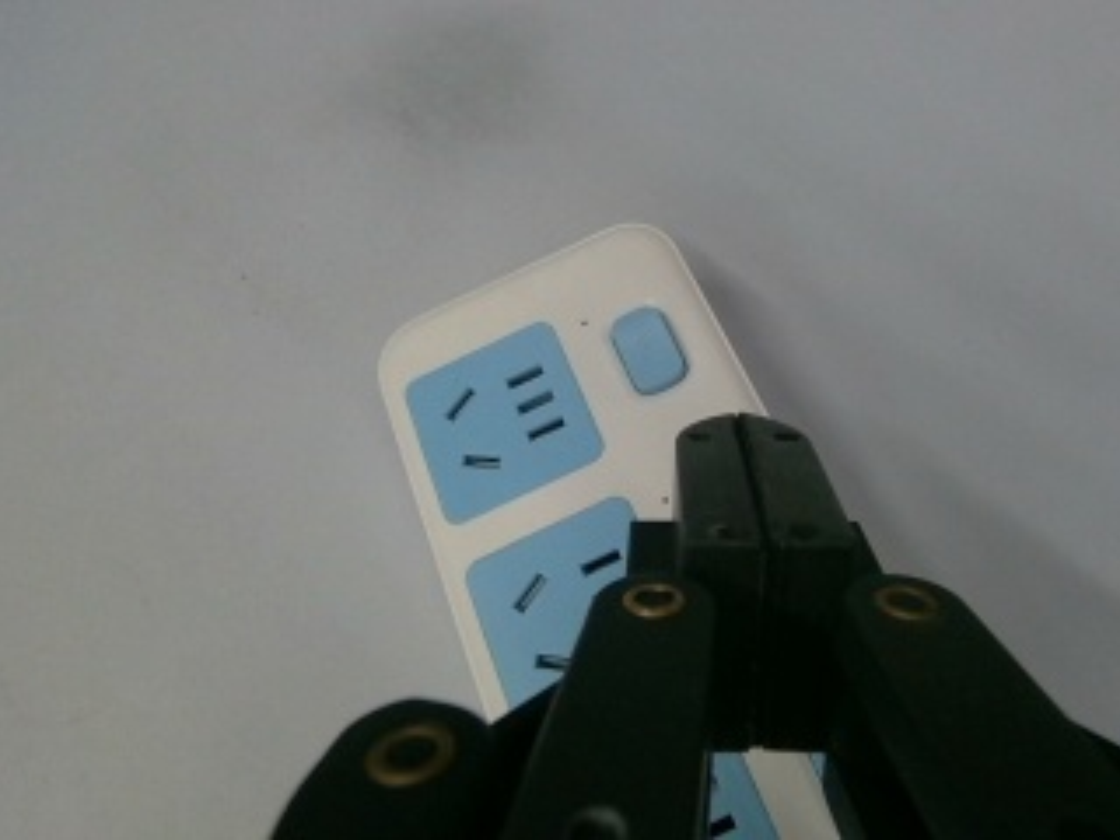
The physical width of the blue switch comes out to 0.5 in.
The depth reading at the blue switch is 6.0 in.
